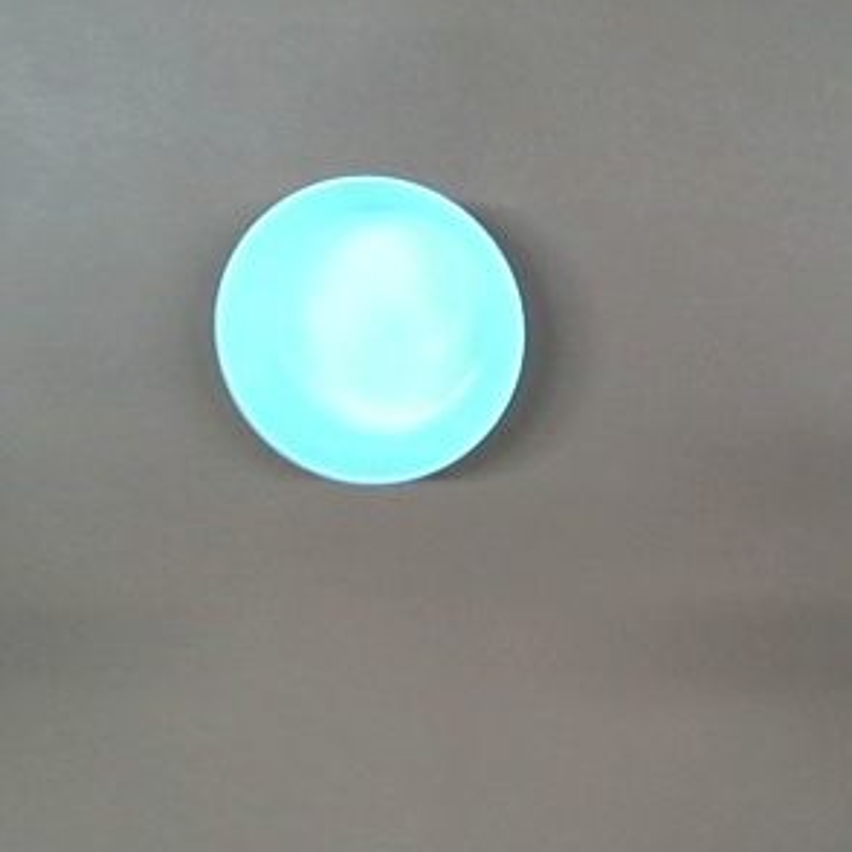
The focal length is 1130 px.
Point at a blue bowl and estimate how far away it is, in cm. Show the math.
Location: (366, 305)
Opposite edges: (215, 330), (523, 330)
Size in pixels = 523 − 215 = 308 px
Physical size ≈ 12.1 cm
Distance from the camera = focal length × physical size / size in pixels = 1130 × 12.1 / 308 = 44.4 cm
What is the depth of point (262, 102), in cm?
45.7
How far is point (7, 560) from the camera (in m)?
0.499
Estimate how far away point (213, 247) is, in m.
0.470
